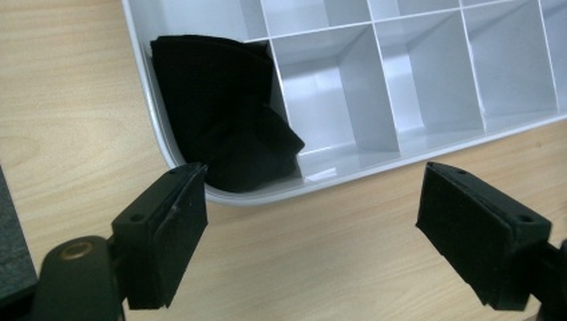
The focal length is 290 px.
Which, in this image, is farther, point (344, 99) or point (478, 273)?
point (344, 99)

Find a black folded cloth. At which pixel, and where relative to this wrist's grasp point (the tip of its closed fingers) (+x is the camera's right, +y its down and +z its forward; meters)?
(222,113), offset (-0.040, -0.031, 0.031)

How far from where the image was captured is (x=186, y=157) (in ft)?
0.45

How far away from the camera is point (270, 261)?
0.691 ft

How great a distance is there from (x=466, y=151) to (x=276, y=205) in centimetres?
17.1

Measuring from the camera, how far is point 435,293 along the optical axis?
0.24m

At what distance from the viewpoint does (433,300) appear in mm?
244

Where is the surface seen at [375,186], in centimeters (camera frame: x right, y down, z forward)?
(7.2, 2.0, 22.9)

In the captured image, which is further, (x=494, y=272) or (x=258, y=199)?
(x=258, y=199)

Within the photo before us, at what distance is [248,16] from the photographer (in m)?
0.19

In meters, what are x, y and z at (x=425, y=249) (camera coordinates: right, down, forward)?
(0.119, 0.074, 0.241)

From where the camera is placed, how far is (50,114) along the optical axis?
17.8 cm

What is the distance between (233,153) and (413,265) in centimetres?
18.7

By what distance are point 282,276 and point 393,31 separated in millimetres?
186

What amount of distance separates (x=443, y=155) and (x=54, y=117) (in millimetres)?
285

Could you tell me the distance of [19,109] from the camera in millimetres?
174

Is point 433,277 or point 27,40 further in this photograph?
point 433,277

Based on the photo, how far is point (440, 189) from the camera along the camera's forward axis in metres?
0.09
